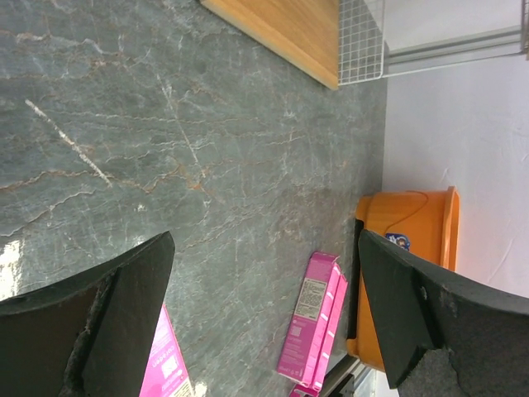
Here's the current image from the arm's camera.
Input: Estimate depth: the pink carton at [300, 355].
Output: 410 millimeters or so.
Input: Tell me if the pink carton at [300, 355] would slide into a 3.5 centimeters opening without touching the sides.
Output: No
